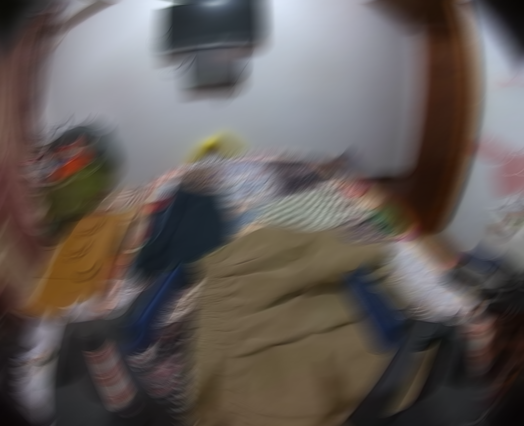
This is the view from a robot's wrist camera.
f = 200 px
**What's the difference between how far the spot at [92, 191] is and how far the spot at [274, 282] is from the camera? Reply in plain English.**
My estimate is 79.5 cm.

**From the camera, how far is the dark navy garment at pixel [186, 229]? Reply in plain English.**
Close to 49.6 cm.

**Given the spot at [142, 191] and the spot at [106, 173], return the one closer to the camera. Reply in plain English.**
The spot at [142, 191] is closer to the camera.

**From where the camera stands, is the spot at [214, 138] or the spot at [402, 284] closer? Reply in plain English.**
The spot at [402, 284] is in front.

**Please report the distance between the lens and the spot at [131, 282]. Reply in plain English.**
38.7 cm, roughly.

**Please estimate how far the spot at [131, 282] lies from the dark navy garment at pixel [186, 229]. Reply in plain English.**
Just about 20.4 cm.

